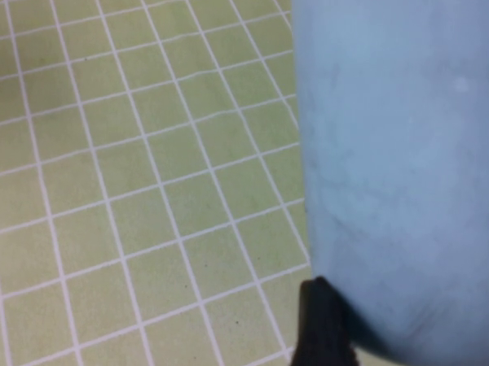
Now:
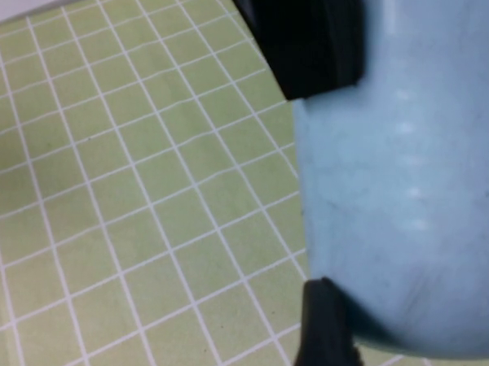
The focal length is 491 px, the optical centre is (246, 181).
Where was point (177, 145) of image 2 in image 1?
[177, 79]
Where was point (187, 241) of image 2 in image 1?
[178, 177]
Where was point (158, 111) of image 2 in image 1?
[161, 41]
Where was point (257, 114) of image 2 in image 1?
[264, 59]
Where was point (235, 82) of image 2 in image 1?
[245, 23]
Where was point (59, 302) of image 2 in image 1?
[40, 220]
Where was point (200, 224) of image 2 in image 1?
[194, 162]
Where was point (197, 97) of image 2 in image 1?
[203, 32]
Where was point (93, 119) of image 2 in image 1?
[91, 40]
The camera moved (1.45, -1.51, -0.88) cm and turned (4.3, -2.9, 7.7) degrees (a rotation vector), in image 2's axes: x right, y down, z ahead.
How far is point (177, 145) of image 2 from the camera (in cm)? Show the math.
Match in image 1: (177, 79)
Lens distortion: small
Corrected for the turn = (177, 79) rotated by (-4.3, 2.9, -7.7) degrees = (192, 126)
Shift in y = 126 - 145 = -19 px
Pixels from centre = 126 - 181 = -55 px
Depth = (focal length * move down - pixels from centre * move ahead) / shift = (491 * (-1.51) - (-55) * (-0.88)) / (-19) = (-741.41 - 48.4) / (-19) = -789.81 / (-19) = 41.6 cm
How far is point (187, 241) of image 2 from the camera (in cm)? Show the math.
Match in image 1: (178, 177)
Lens distortion: small
Corrected for the turn = (178, 177) rotated by (-4.3, 2.9, -7.7) degrees = (206, 221)
Shift in y = 221 - 241 = -20 px
Pixels from centre = 221 - 181 = 40 px
Depth = (focal length * move down - pixels from centre * move ahead) / shift = (491 * (-1.51) - 40 * (-0.88)) / (-20) = (-741.41 - (-35.2)) / (-20) = -706.21 / (-20) = 35.3 cm
